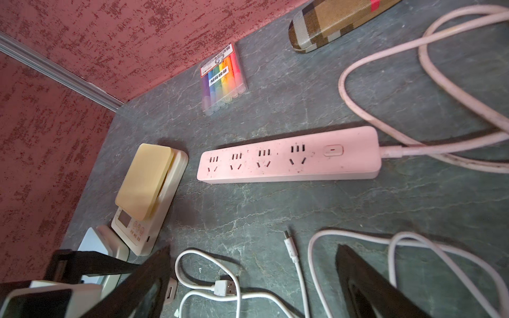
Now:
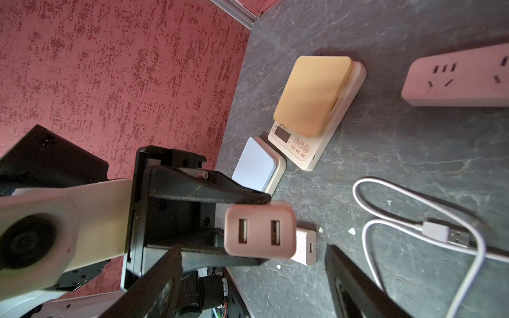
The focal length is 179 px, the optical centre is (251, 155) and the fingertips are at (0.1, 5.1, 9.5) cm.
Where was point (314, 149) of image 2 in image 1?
[147, 231]
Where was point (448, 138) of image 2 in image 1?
[226, 206]
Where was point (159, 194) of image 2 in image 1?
out of view
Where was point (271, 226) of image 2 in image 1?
out of view
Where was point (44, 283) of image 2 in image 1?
out of view
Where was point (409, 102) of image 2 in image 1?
[205, 181]
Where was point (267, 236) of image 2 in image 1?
out of view
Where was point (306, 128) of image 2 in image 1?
[138, 214]
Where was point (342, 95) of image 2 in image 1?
[168, 178]
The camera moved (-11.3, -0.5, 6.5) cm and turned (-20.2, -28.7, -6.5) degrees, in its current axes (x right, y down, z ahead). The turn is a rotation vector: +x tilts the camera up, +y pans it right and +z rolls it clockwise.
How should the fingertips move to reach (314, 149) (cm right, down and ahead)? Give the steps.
Match in image 1: (147, 231)
Lens distortion: small
Corrected for the turn = (147, 231) rotated by (20.2, 28.7, 6.5) degrees = (247, 152)
Parallax in x = 247 - 314 = -67 px
Pixels from centre = 247 - 251 = -4 px
Depth = (focal length · move right - pixels from centre · move ahead) / parallax = (179 · (-11.3) - (-4) · 6.5) / (-67) = (-2022.7 - (-26)) / (-67) = -1996.7 / (-67) = 29.8 cm
Right of the camera = (x - centre x) · depth / focal length = (314 - 251) · 29.8 / 179 = 10.5 cm
Down from the camera = (y - centre y) · depth / focal length = (149 - 155) · 29.8 / 179 = -1.0 cm
Offset = (right, down, depth) - fingertips = (10.5, -1.0, 29.8) - (0.1, 5.1, 9.5) = (10.4, -6.1, 20.3) cm
Between the fingers? no
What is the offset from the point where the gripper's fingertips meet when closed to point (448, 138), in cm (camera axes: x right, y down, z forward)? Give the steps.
Match in image 1: (226, 206)
Lens distortion: small
Corrected for the turn = (226, 206) rotated by (20.2, 28.7, 6.5) degrees = (317, 143)
Parallax in x = 317 - 448 = -131 px
Pixels from centre = 317 - 251 = 66 px
Depth = (focal length · move right - pixels from centre · move ahead) / parallax = (179 · (-11.3) - 66 · 6.5) / (-131) = (-2022.7 - 429) / (-131) = -2451.7 / (-131) = 18.7 cm
Right of the camera = (x - centre x) · depth / focal length = (448 - 251) · 18.7 / 179 = 20.6 cm
Down from the camera = (y - centre y) · depth / focal length = (138 - 155) · 18.7 / 179 = -1.8 cm
Offset = (right, down, depth) - fingertips = (20.6, -1.8, 18.7) - (0.1, 5.1, 9.5) = (20.5, -6.9, 9.2) cm
Between the fingers? no
